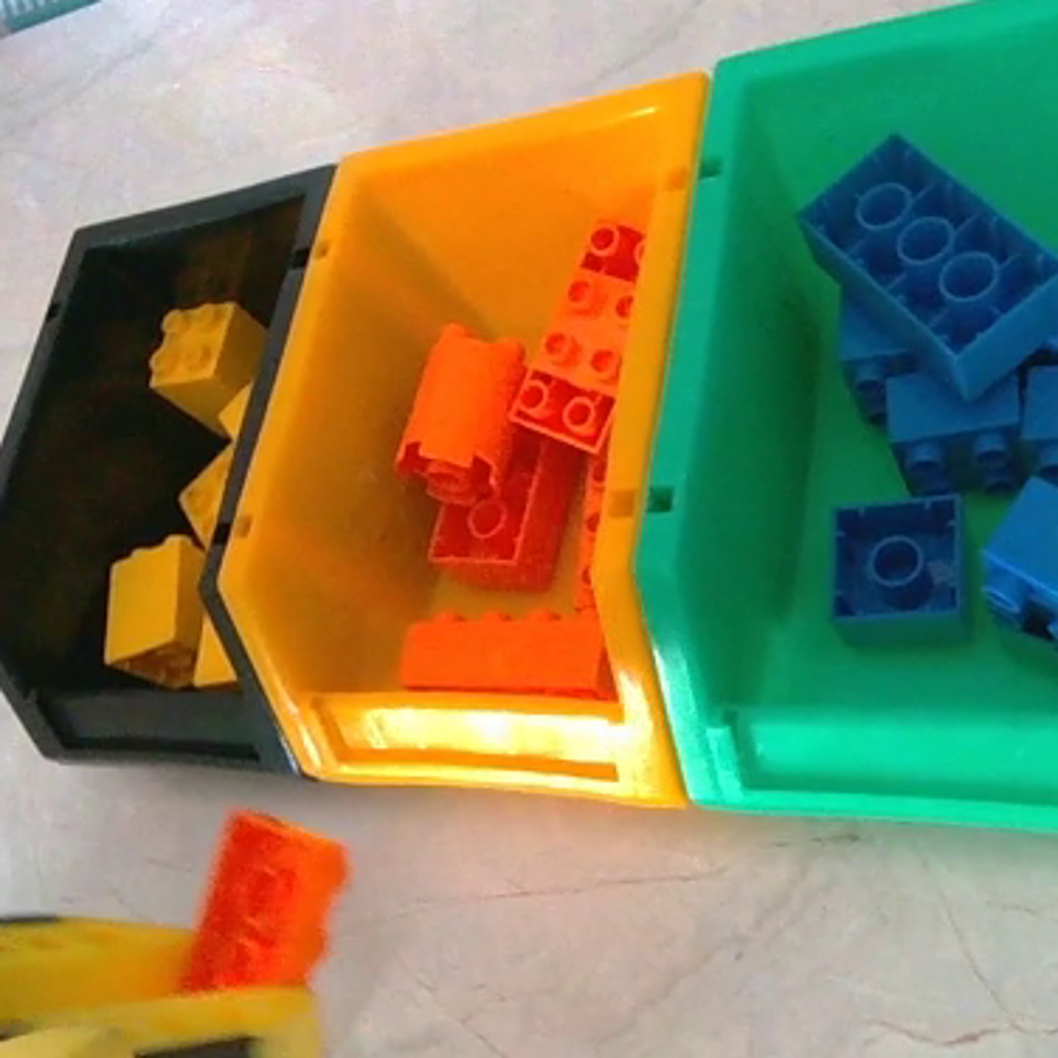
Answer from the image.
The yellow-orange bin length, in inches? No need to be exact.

close to 7 in

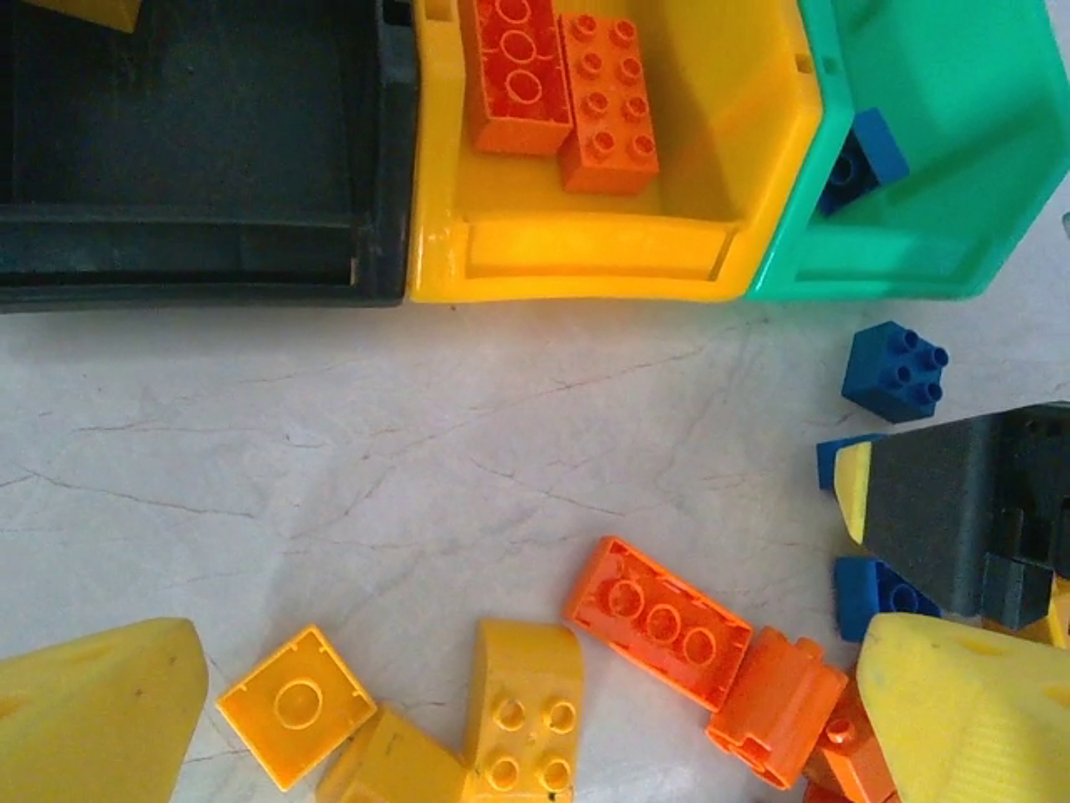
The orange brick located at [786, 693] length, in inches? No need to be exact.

close to 2 in

